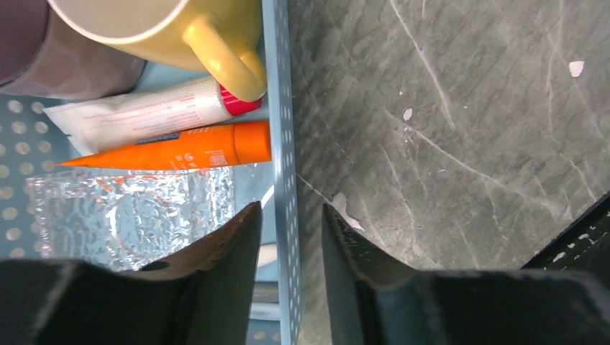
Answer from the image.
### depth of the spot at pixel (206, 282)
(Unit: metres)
0.073 metres.

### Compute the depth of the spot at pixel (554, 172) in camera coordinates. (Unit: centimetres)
20.8 centimetres.

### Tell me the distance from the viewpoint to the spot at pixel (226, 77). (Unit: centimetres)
13.3 centimetres.

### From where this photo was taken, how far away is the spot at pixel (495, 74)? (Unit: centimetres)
20.4 centimetres.

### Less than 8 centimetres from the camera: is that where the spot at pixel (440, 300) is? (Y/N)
Y.

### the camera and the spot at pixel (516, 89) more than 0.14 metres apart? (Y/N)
Y.

